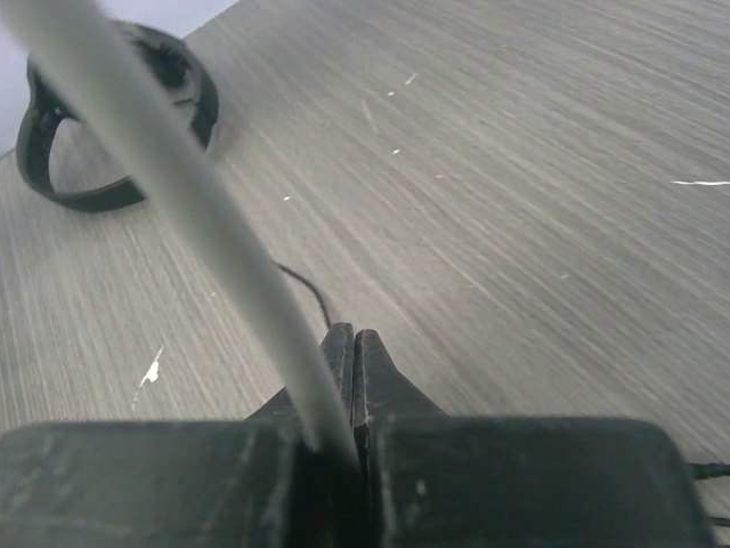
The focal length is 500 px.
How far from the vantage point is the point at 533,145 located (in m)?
0.273

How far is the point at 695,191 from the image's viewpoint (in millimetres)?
230

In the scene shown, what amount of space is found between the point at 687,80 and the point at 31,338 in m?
0.416

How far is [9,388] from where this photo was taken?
292mm

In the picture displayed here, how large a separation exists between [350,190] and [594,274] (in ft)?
0.470

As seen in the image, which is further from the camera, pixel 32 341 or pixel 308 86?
pixel 308 86

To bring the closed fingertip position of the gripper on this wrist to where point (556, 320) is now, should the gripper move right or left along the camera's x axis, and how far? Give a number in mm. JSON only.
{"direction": "right", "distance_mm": 88}

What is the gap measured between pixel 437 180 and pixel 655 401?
0.154m

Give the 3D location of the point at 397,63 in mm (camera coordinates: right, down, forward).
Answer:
(23, -148, 349)

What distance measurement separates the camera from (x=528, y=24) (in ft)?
1.079

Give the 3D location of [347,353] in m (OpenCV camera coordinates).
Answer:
(-0.004, 0.019, 0.117)

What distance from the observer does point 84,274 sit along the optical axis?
1.076 feet

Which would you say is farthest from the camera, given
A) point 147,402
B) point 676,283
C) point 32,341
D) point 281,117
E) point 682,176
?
point 281,117

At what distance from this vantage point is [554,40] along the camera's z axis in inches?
12.33

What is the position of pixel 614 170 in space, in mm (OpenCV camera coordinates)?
(126, -52, 249)

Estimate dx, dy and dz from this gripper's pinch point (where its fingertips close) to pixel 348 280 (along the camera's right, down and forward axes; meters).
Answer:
(-0.005, -0.016, 0.112)

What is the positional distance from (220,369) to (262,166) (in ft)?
0.474

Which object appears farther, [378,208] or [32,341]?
[32,341]

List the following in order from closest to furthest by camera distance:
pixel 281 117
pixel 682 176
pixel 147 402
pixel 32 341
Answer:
1. pixel 682 176
2. pixel 147 402
3. pixel 32 341
4. pixel 281 117

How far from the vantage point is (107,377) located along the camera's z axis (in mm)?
274

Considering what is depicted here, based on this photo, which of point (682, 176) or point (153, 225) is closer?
point (682, 176)

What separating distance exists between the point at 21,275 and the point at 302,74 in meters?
0.252

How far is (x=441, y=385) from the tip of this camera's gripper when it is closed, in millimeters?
82

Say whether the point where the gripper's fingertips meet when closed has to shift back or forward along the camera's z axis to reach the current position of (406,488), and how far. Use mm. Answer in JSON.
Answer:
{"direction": "back", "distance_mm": 117}

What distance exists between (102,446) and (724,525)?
7.93 inches

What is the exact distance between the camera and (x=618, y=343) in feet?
0.668

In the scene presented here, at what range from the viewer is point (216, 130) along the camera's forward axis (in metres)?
0.371
